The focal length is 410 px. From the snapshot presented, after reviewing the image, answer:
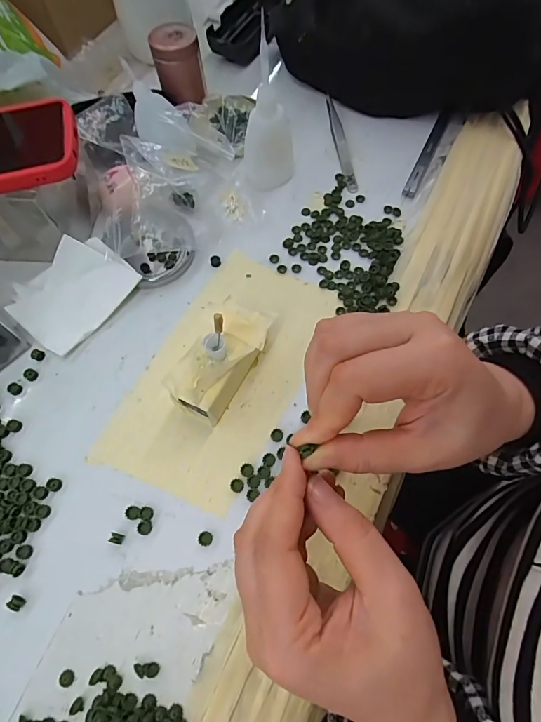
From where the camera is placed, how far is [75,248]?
0.33 m

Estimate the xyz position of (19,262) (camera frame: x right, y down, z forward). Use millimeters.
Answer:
(-217, -85, 362)

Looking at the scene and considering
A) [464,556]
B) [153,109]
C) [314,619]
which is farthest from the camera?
[153,109]

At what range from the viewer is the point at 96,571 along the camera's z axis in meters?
0.25

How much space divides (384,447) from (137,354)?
211mm

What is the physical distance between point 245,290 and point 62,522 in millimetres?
215

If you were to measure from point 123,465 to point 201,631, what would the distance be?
11.6 centimetres

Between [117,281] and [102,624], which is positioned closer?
[102,624]

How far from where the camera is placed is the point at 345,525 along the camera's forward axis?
17.5cm

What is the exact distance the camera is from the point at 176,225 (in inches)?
14.20

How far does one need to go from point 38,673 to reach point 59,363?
0.653 ft

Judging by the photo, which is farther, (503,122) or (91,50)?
(91,50)

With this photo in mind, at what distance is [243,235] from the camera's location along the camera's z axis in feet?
1.17

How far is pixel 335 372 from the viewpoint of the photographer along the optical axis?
6.98 inches

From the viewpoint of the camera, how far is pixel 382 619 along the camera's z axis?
15.9 centimetres

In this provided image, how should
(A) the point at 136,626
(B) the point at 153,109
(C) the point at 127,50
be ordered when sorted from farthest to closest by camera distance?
(C) the point at 127,50 → (B) the point at 153,109 → (A) the point at 136,626

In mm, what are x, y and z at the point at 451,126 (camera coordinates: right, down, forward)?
(178, -230, 405)

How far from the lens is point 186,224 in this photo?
1.189 feet

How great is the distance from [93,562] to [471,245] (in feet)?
1.21

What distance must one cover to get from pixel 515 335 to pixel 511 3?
0.984 ft

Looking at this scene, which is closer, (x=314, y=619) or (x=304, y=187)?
(x=314, y=619)

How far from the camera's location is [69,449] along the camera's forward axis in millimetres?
289

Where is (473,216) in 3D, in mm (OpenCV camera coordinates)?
(176, -125, 353)
